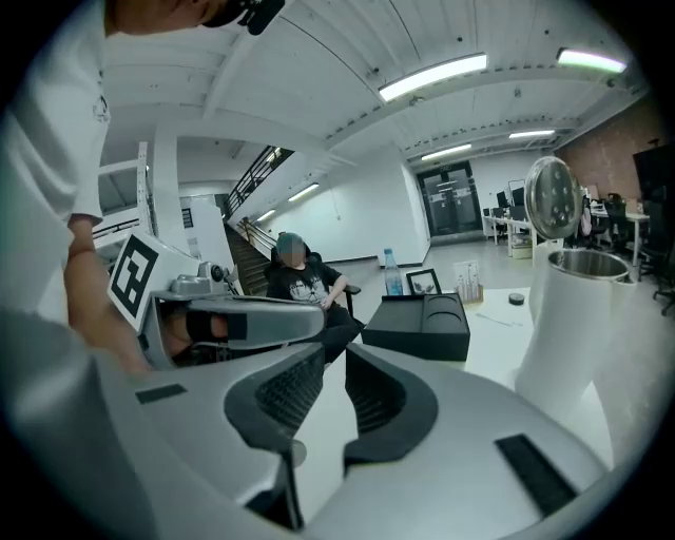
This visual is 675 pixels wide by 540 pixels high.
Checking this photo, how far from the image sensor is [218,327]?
0.10m

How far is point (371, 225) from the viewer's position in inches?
148.56

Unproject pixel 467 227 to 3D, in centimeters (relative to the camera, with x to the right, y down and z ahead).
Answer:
(429.1, -127.9, 422.5)

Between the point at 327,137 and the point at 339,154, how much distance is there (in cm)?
53.1

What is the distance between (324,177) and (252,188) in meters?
2.50

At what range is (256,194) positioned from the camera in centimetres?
424.6

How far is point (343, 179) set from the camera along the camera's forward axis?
12.472ft

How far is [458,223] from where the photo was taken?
436.3 centimetres

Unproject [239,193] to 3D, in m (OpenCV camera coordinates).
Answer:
(-3.586, -2.749, 5.160)

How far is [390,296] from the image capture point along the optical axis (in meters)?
0.52

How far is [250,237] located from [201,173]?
3.71 metres

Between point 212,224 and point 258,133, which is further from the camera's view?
point 212,224

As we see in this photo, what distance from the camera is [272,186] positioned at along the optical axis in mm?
3749

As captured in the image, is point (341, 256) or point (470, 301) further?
point (341, 256)

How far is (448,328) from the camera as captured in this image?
0.29 metres

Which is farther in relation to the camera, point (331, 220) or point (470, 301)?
point (331, 220)

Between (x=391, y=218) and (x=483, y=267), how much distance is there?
2.13 m
